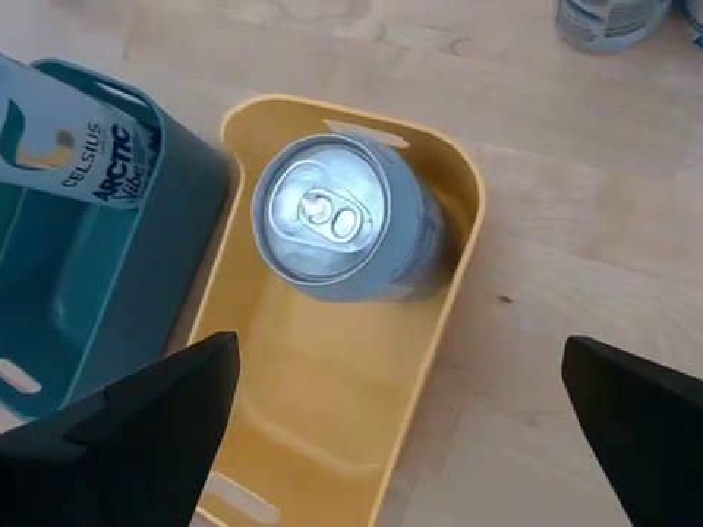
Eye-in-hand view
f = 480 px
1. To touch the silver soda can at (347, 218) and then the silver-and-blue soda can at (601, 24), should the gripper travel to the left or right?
right
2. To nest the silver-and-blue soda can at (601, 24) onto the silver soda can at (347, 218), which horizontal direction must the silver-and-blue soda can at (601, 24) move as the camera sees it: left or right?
left
